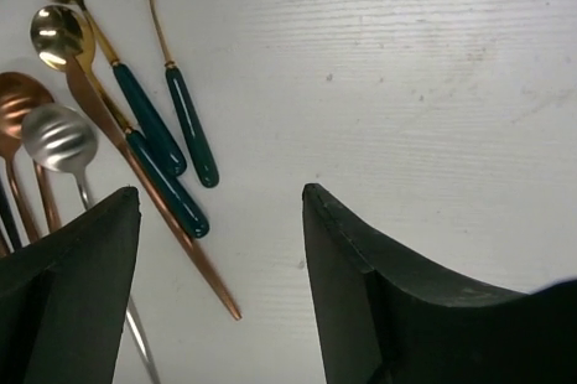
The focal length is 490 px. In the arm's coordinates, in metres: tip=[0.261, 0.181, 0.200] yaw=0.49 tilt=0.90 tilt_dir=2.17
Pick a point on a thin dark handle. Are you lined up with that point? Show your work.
Thin dark handle: at (198, 146)
Going straight down, the gripper lands at: (269, 165)
Gap right in the picture ≈ -0.045 m
Gap up in the picture ≈ 0.013 m
Picture right, in the arm's axes = (cos(yaw), sin(yaw)) = (cos(0.49), sin(0.49)) = (0.882, 0.471)
Picture up, in the arm's axes = (-sin(yaw), cos(yaw)) = (-0.471, 0.882)
Move = gap right * picture right + gap up * picture up = -0.045 * (0.882, 0.471) + 0.013 * (-0.471, 0.882) = (-0.046, -0.010) m
Goal = tip + move = (0.261, 0.181) + (-0.046, -0.010) = (0.215, 0.171) m
Length of the move = sqrt((-0.046)^2 + (-0.010)^2) = 0.047 m
Lined up (within 0.02 m)? 0.047 >= 0.02, so no
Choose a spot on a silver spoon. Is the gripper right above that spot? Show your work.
Silver spoon: at (60, 141)
Going straight down, the gripper lands at: (269, 165)
Gap right in the picture ≈ -0.138 m
Gap up in the picture ≈ 0.018 m
Picture right, in the arm's axes = (cos(yaw), sin(yaw)) = (cos(0.49), sin(0.49)) = (0.882, 0.471)
Picture up, in the arm's axes = (-sin(yaw), cos(yaw)) = (-0.471, 0.882)
Move = gap right * picture right + gap up * picture up = -0.138 * (0.882, 0.471) + 0.018 * (-0.471, 0.882) = (-0.130, -0.049) m
Goal = tip + move = (0.261, 0.181) + (-0.130, -0.049) = (0.131, 0.132) m
Length of the move = sqrt((-0.130)^2 + (-0.049)^2) = 0.139 m
Lined up (within 0.02 m)? 0.139 >= 0.02, so no
